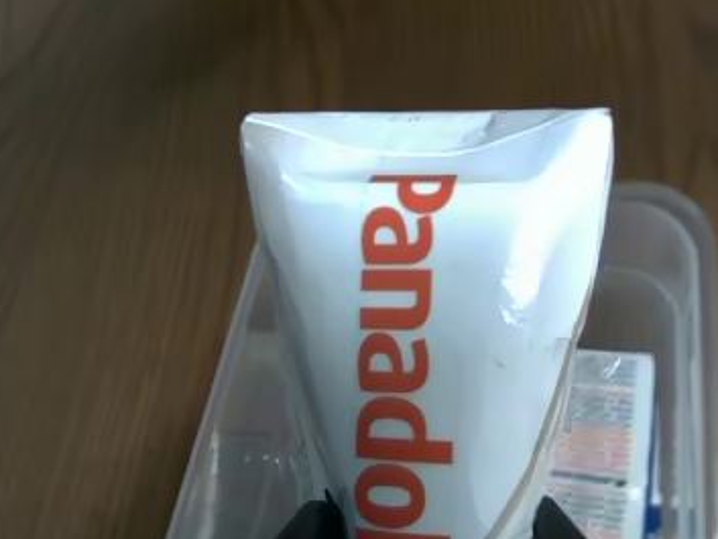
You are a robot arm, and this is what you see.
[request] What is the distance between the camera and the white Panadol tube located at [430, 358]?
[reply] 3.1 in
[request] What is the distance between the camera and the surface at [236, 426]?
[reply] 12.1 in
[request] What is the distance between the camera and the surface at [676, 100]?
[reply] 12.0 in
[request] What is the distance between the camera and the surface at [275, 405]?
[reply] 11.9 in
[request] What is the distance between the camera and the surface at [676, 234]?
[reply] 10.6 in
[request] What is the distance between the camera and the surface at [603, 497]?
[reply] 7.6 in
